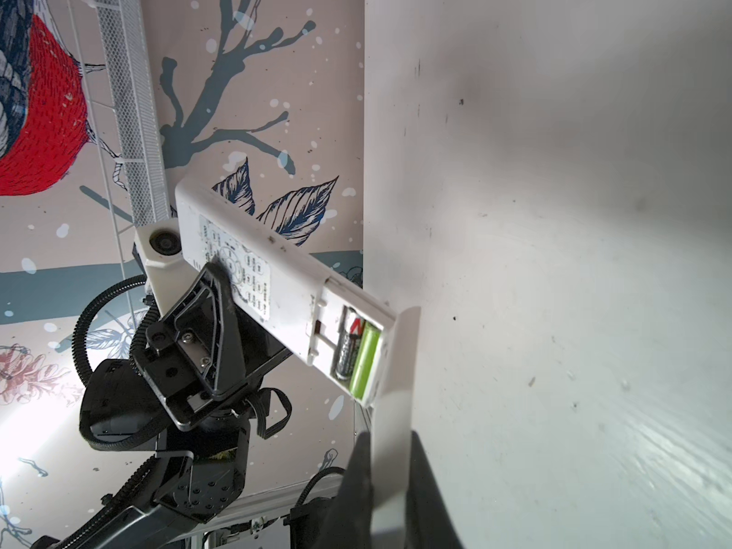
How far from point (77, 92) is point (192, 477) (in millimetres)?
545

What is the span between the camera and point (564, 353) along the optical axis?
0.15 m

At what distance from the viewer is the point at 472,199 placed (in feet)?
0.73

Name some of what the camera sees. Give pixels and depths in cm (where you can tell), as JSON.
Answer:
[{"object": "remote control", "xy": [255, 266], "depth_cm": 15.9}, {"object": "flat white battery cover", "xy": [395, 417]}]

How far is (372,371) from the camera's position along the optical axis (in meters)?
0.14

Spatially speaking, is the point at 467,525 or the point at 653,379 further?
the point at 467,525

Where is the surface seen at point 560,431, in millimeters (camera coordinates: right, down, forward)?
(104, 78, 158)

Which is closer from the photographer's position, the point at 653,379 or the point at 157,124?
the point at 653,379

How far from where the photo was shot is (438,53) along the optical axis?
0.856 feet

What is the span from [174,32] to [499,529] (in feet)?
2.31

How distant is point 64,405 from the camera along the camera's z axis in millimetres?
620

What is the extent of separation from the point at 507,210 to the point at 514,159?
2.8 centimetres

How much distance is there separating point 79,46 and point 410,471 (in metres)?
0.68

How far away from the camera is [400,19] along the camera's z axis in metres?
0.34

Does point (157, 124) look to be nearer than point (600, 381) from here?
No

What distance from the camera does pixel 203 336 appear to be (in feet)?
0.70

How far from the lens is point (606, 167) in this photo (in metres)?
0.12

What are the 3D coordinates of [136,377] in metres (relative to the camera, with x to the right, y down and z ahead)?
(-0.188, 0.079, 0.270)
